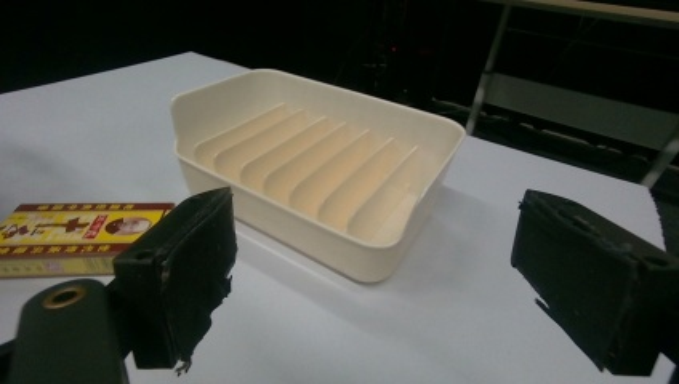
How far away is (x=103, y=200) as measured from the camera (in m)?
0.326

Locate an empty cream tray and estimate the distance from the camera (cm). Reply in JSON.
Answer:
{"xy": [377, 264], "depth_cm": 24.7}

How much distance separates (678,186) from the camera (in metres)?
1.678

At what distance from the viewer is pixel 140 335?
0.066 metres

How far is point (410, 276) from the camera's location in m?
0.279

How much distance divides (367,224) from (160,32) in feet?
4.550

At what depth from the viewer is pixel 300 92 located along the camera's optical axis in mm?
369

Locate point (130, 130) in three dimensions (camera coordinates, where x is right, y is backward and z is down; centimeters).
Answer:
(-26.3, -43.7, -7.7)

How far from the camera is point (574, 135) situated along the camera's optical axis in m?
1.912

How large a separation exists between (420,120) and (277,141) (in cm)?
13.8

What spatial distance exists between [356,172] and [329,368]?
0.146m

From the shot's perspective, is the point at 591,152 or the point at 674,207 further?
the point at 591,152

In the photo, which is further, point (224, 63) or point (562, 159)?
point (562, 159)

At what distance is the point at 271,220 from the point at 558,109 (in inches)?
66.73

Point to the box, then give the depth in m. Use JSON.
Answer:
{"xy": [72, 232], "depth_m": 0.257}

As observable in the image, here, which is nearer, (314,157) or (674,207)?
(314,157)

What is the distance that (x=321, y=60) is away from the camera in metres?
1.655

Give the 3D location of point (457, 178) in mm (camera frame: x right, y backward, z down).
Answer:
(136, -400, -15)

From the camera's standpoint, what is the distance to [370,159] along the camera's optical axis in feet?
0.995
